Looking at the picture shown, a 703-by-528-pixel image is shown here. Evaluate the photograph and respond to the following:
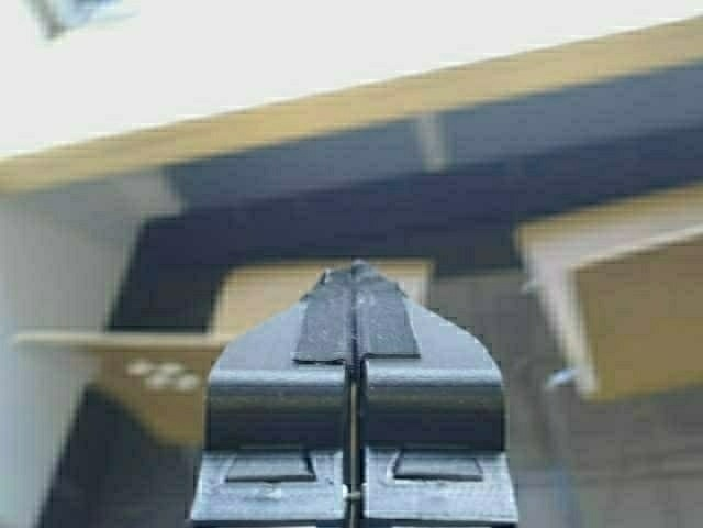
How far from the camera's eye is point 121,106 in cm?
131.8

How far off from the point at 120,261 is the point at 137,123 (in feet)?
1.886

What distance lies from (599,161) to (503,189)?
0.236 metres

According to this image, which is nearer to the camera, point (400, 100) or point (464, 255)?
point (400, 100)

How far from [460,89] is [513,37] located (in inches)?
5.24

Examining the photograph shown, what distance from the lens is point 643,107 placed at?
1.578m

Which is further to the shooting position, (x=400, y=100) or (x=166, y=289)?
(x=166, y=289)

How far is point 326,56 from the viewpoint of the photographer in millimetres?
1264

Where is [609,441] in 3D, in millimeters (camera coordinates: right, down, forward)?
(429, 363, 1318)

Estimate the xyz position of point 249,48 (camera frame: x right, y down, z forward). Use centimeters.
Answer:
(-24.7, -38.0, 135.8)

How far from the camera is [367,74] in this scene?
3.877 ft

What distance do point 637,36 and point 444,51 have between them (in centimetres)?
30.3

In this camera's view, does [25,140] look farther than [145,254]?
No

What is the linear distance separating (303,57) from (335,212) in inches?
25.15

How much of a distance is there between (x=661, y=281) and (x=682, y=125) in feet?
3.399

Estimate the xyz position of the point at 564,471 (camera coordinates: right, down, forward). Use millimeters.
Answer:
(341, 413, 1301)

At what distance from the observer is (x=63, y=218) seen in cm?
154.3

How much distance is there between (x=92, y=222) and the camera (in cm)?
164.3

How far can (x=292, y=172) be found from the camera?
179.6 centimetres

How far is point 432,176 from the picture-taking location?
1759 millimetres

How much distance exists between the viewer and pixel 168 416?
2.703ft
